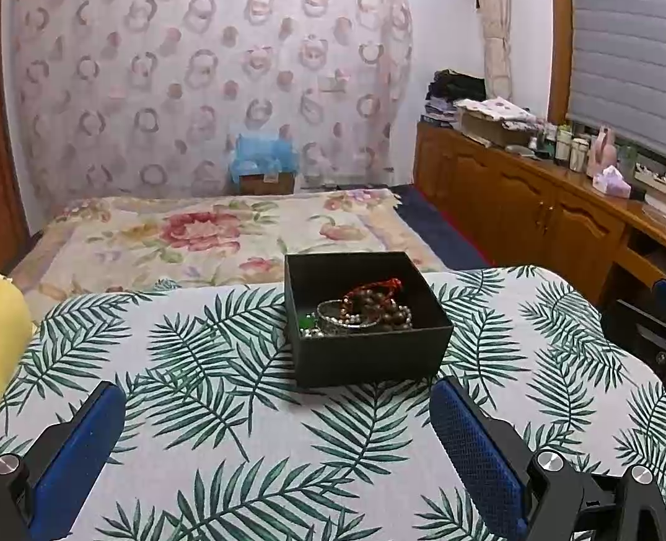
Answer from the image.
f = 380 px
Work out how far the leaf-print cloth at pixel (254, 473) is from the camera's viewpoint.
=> 23.0cm
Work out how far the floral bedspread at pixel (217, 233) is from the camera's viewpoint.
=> 118.4cm
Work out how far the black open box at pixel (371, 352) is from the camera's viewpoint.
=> 29.1cm
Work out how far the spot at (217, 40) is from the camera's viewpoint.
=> 171.3cm
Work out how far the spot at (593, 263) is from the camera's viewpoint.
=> 120.5cm
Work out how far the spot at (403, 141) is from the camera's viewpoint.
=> 231.9cm
